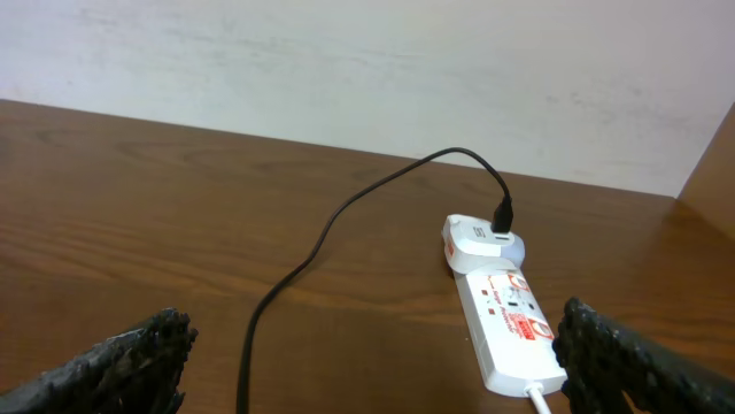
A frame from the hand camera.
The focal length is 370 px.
(1) So which is further, point (x=550, y=362) or point (x=558, y=215)? Answer in a sentence.
Solution: Given point (x=550, y=362) and point (x=558, y=215), the farther one from the lens is point (x=558, y=215).
(2) Guess how far point (x=289, y=384) is from the lens. Use cm. Answer in a sentence.
Solution: The depth of point (x=289, y=384) is 25.6 cm.
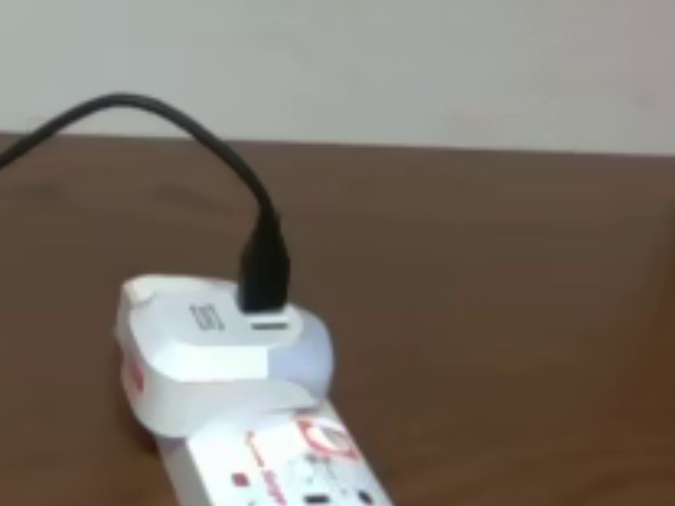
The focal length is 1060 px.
(3) So which is further, point (x=467, y=207) or point (x=500, y=288)? Answer in a sentence.
Solution: Given point (x=467, y=207) and point (x=500, y=288), the farther one from the lens is point (x=467, y=207).
(4) Guess how far point (x=523, y=86) is from the lens. Use cm. Answer in a sentence.
Solution: The depth of point (x=523, y=86) is 72.1 cm.
